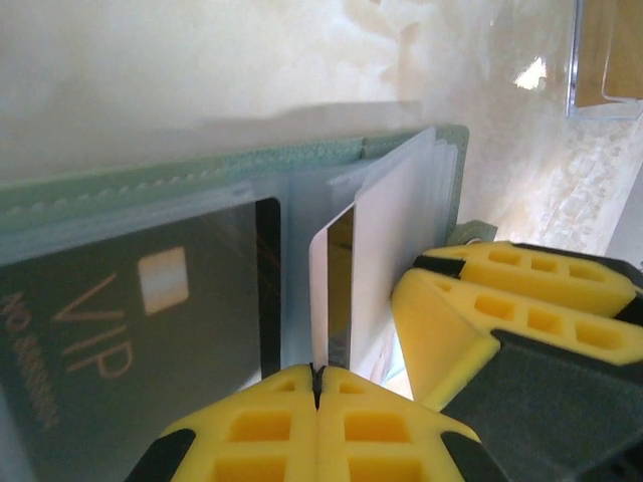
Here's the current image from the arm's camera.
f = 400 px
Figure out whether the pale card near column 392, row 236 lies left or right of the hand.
Right.
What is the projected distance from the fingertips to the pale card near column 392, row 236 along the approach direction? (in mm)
Approx. 33 millimetres.
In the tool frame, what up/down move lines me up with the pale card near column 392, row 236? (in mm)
Up: 25 millimetres.
